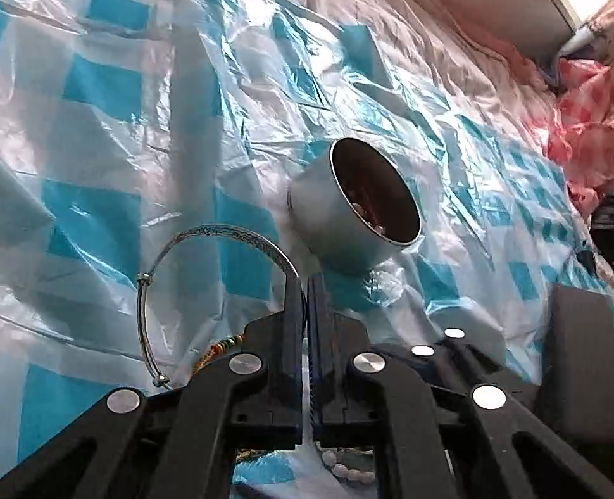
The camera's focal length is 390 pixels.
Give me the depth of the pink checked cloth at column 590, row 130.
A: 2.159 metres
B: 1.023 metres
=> B: 1.023 metres
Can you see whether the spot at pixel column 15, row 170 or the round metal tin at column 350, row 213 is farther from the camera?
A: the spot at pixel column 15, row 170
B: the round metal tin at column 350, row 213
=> B: the round metal tin at column 350, row 213
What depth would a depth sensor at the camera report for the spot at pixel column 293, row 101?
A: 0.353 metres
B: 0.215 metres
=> A: 0.353 metres
